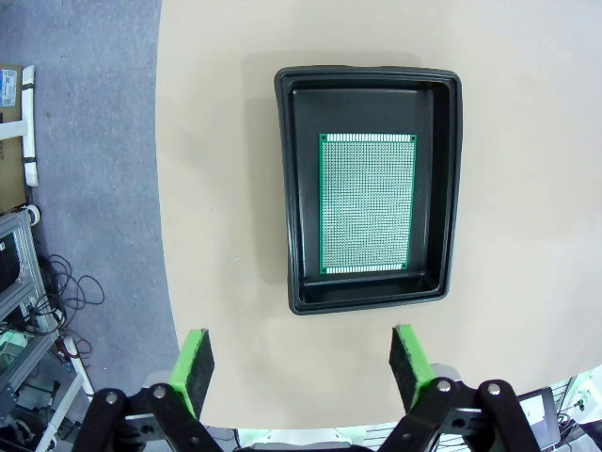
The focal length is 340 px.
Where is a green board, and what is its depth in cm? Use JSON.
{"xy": [367, 169], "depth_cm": 26.4}
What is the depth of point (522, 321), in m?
0.336
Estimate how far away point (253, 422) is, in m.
0.359
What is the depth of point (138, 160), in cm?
108.4
